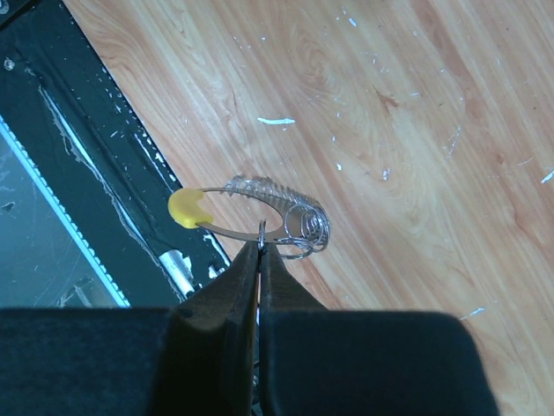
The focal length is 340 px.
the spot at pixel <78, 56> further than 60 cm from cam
no

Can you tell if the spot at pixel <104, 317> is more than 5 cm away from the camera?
no

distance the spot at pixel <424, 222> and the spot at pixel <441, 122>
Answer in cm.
9.1 cm

